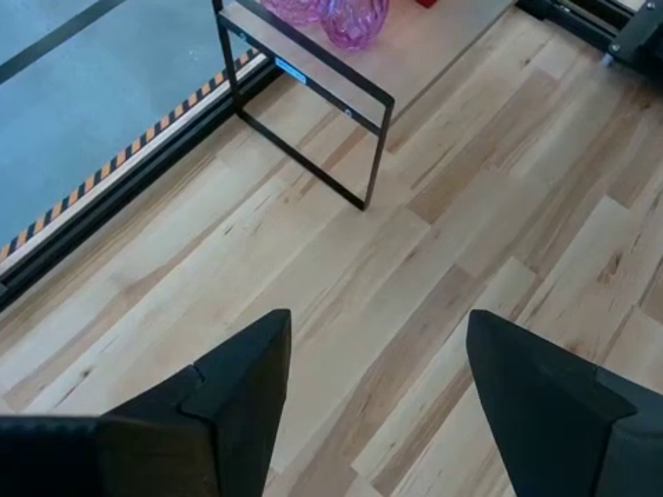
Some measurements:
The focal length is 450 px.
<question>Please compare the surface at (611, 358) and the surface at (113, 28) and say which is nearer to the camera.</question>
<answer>The surface at (611, 358).</answer>
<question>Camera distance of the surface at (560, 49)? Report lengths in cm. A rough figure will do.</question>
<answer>61 cm.</answer>
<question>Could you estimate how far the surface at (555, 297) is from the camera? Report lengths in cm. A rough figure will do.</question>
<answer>48 cm.</answer>
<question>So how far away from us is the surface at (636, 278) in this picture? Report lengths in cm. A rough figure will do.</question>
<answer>49 cm.</answer>
